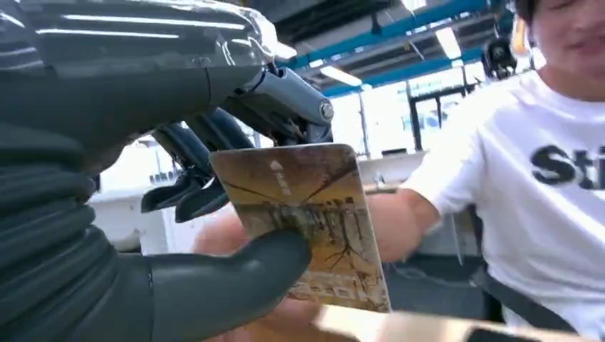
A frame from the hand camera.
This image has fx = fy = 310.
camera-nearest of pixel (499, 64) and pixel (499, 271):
Pixel (499, 271)
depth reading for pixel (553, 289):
0.472 m
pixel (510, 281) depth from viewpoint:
0.519 m
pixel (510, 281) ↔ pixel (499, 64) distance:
1.331 m
